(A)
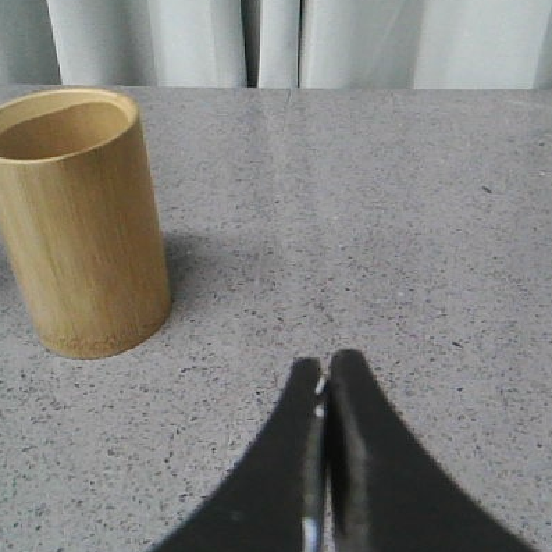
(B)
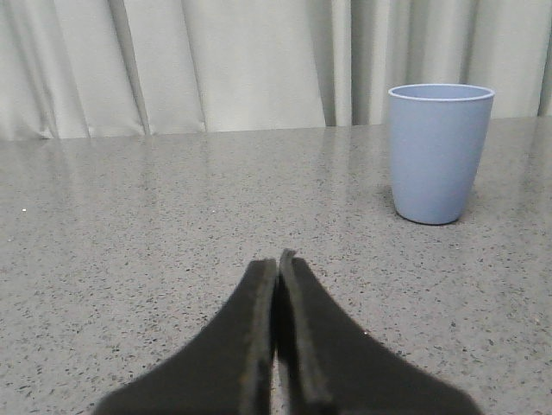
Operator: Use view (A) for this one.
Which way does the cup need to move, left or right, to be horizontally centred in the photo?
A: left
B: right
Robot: B
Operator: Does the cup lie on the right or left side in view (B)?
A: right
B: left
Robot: A
